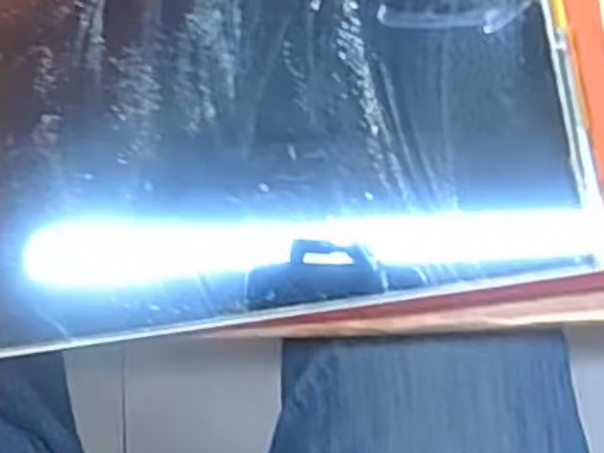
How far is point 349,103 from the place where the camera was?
0.822ft

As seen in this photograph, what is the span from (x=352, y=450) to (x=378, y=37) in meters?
0.211

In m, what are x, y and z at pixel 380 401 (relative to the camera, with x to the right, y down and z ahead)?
(0.035, 0.078, 0.382)

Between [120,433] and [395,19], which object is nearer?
[395,19]

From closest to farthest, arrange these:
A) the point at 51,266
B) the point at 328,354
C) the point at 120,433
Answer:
the point at 51,266, the point at 328,354, the point at 120,433

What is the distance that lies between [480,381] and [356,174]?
16.1 centimetres

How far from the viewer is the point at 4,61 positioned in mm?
248

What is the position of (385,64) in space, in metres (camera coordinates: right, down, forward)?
(0.025, -0.049, 0.252)

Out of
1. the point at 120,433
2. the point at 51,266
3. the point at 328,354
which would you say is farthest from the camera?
the point at 120,433

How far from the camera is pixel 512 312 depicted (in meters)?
0.258

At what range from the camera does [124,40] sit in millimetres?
250

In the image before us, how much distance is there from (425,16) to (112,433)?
794mm

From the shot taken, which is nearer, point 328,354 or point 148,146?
point 148,146

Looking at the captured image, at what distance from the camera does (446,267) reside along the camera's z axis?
24.7 centimetres

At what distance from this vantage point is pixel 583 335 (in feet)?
3.157

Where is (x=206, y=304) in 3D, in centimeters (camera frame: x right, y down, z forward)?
(-2.8, 2.2, 24.4)

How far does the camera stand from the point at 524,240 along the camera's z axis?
0.249 meters

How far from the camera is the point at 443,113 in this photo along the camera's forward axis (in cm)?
25.1

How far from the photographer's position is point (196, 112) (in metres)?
0.249

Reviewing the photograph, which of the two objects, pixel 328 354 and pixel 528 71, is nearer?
pixel 528 71

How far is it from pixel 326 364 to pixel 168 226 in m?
0.174

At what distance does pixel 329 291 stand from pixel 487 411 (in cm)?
15.9
